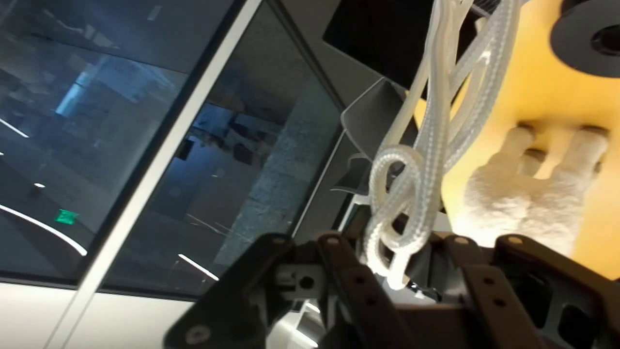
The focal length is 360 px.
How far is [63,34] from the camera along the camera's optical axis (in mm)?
2165

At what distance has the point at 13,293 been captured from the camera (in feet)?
6.75

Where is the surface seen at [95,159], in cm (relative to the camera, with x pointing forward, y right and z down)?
(227.0, -137.8, -11.0)

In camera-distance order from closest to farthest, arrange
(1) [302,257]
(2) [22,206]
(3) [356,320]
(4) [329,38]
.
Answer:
(3) [356,320] → (1) [302,257] → (4) [329,38] → (2) [22,206]

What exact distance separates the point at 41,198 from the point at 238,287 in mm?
2586

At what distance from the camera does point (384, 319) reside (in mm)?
80

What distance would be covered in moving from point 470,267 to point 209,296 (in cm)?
7.4

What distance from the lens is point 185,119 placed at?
2.37 m

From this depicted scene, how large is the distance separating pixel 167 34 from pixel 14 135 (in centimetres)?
109.1

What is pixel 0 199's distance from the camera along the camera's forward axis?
2.00 metres

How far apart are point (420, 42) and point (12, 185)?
93.29 inches

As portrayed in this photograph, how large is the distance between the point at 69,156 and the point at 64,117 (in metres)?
0.24

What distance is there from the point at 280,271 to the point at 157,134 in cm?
246.5

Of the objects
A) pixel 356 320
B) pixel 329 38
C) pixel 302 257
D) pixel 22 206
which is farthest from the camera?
pixel 22 206

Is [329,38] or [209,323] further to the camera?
[329,38]

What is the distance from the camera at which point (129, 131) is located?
234.6cm

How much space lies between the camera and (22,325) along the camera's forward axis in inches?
83.15

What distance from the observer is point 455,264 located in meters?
0.11

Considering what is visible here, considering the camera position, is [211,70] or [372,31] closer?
[372,31]

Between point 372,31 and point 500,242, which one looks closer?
point 500,242

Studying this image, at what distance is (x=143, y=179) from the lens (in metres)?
2.31

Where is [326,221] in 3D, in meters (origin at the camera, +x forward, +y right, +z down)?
(3.746, 0.159, 0.472)

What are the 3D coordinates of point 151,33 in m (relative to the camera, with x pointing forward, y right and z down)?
(2.361, -1.060, -0.952)
